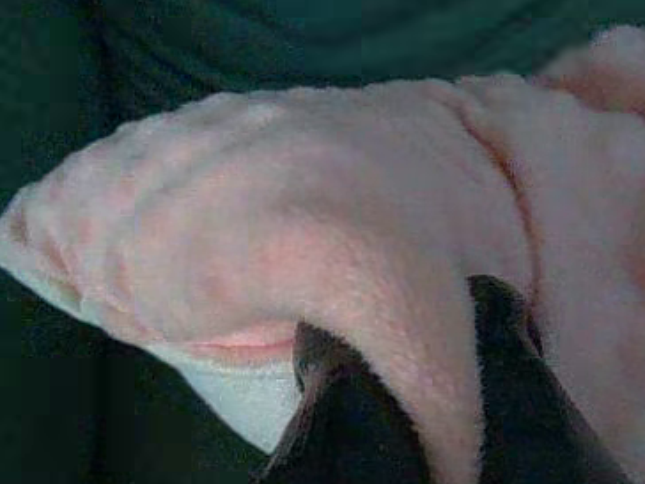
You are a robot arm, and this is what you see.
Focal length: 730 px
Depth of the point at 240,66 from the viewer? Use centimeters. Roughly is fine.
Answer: Roughly 46 centimeters
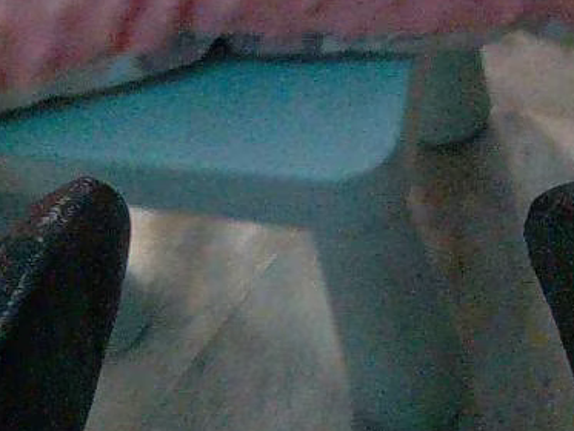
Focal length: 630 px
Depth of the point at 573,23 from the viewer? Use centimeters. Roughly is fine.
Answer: Roughly 21 centimeters
